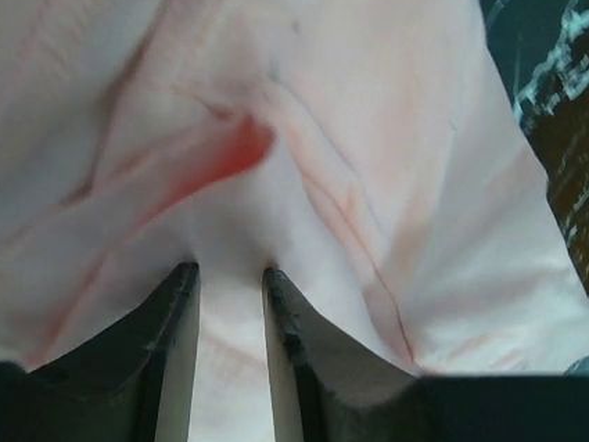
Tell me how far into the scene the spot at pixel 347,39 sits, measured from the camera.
14.5 centimeters

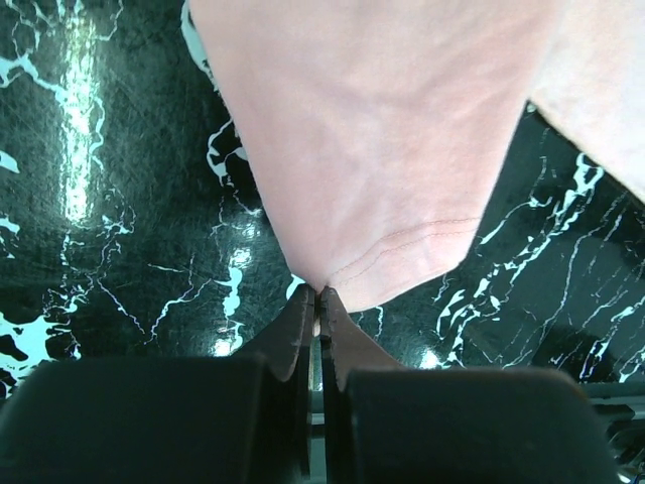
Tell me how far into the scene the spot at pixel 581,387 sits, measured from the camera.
3.3 centimeters

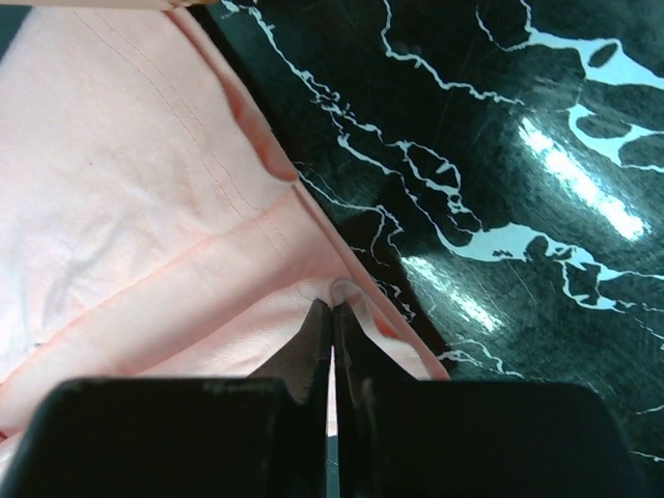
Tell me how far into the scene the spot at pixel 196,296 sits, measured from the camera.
19.7 centimeters

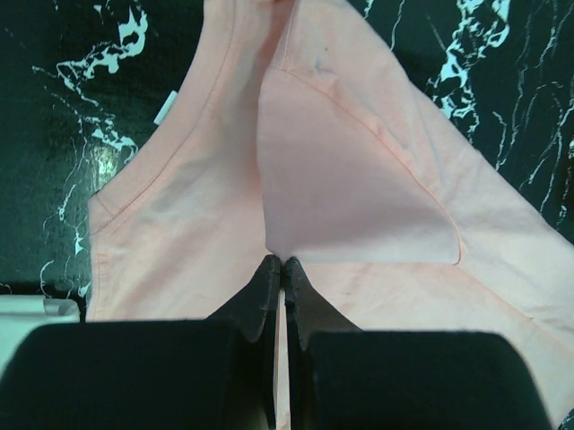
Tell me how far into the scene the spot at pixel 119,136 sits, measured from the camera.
23.2 centimeters

